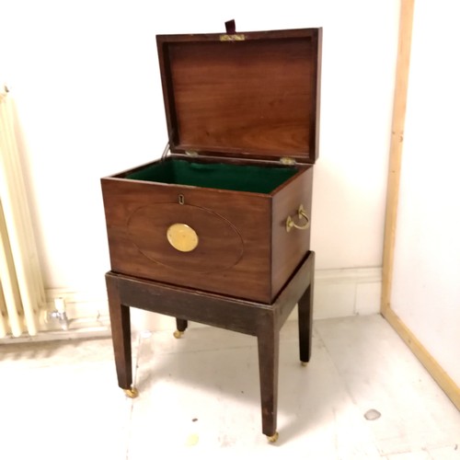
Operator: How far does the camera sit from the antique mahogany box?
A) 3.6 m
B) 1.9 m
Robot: B
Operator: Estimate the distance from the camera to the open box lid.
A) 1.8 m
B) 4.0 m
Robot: A
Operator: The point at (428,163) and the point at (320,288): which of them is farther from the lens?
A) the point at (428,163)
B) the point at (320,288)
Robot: B
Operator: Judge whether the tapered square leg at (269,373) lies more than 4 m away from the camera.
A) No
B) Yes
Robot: A
